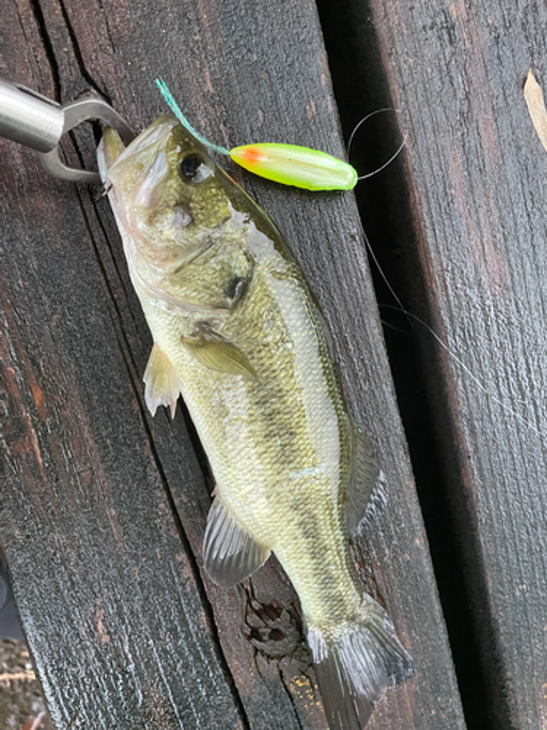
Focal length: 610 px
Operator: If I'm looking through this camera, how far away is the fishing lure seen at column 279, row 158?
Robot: I'd say 0.226 m.
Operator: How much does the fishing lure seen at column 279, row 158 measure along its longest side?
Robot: close to 0.083 m
